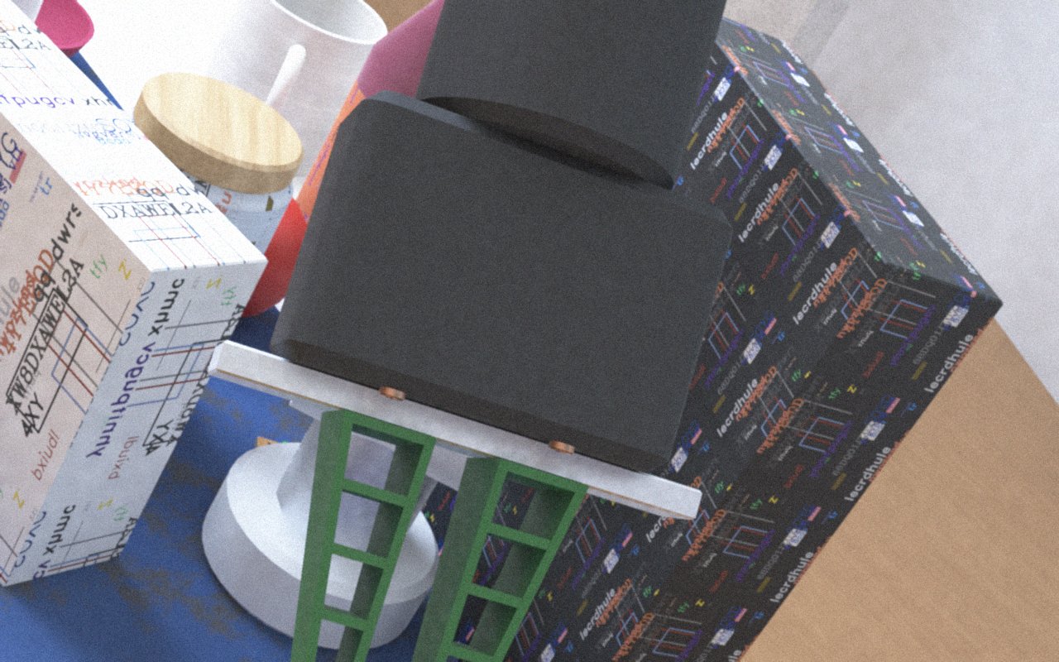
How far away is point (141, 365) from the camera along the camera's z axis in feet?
2.124

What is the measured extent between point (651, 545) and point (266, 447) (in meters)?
0.194

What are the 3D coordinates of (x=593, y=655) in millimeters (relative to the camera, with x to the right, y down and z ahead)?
(25, 126, 690)

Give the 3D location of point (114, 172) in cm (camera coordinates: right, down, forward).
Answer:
(-15.3, -5.9, 65.7)

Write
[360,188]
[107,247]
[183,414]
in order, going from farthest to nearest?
[183,414] > [107,247] > [360,188]

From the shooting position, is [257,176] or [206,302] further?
[257,176]

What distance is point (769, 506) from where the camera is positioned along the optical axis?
653 millimetres

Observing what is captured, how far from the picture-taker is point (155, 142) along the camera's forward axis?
28.56 inches

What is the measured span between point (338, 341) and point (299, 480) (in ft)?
1.394

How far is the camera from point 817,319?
2.040ft

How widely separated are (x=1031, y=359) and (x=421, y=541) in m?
3.466

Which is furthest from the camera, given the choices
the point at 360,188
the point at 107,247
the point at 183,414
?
the point at 183,414

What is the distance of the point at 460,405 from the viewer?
329mm

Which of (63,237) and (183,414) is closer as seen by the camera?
(63,237)

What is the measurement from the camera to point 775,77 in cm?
71.9

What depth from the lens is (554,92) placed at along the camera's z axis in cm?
32.7

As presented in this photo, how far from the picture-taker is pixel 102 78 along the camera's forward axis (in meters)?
1.074

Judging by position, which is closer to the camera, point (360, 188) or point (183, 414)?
point (360, 188)

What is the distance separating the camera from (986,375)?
12.616 ft

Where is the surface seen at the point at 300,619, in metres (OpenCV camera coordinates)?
(-0.043, 0.055, 0.338)

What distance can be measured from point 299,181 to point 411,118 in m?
0.774

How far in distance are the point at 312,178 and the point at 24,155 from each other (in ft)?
1.018

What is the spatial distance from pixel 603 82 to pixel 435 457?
1.289 ft
